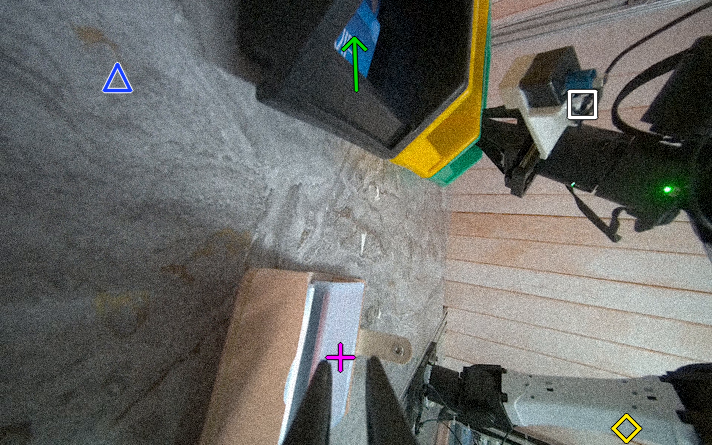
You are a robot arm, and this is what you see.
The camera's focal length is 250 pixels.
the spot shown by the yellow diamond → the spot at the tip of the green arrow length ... 55.4 centimeters.
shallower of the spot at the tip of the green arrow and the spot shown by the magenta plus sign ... The spot at the tip of the green arrow.
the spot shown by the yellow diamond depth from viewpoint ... 33.8 centimeters.
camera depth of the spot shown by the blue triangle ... 7.5 centimeters.
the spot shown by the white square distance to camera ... 23.4 centimeters.
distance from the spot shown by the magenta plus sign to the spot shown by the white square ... 30.3 centimeters.
